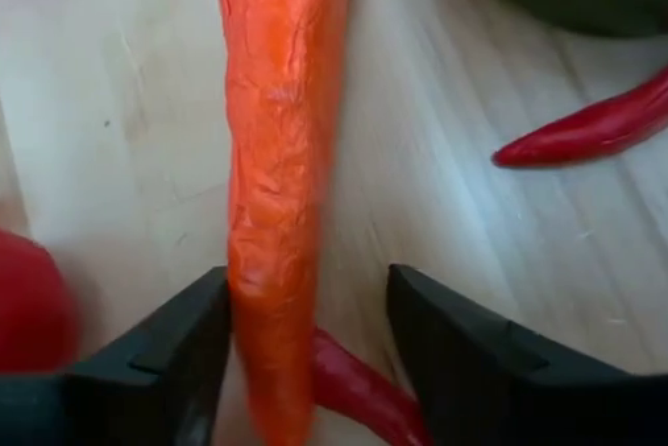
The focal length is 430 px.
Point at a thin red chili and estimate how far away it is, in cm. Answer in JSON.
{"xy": [623, 119], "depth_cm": 8.7}
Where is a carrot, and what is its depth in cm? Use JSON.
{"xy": [283, 8], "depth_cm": 9.0}
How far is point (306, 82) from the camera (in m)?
0.091
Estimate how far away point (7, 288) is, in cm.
9.2
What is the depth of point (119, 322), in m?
0.125
